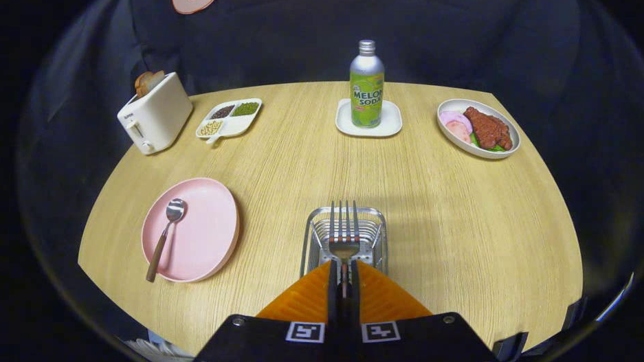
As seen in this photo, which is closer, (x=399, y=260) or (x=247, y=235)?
(x=399, y=260)

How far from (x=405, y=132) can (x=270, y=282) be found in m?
0.395

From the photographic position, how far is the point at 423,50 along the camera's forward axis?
0.524 meters

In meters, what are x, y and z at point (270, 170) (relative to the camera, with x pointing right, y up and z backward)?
(-0.095, 0.022, -0.405)

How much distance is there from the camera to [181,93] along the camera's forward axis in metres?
0.532

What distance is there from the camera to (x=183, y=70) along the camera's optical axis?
0.740 m

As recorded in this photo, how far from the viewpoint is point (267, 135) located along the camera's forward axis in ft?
1.557

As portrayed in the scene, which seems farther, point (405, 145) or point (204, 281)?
point (405, 145)

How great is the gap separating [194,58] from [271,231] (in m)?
0.874

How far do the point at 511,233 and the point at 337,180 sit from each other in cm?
30.4

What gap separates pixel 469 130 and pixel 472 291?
352mm

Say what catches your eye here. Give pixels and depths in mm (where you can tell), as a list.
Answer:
- melon soda bottle (367, 84): 351 mm
- table (449, 218): 289 mm
- wire cutlery holder (313, 239)
- pink plate (205, 231): 323 mm
- spoon (165, 237): 294 mm
- white toaster (154, 112)

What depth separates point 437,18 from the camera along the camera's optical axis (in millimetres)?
412

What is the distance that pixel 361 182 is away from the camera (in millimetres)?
360

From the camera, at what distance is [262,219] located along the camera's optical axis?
0.338m

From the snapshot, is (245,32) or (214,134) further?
(245,32)

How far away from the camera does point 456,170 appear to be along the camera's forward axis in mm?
342

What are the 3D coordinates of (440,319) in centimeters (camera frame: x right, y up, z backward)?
(4.4, -6.3, -6.2)
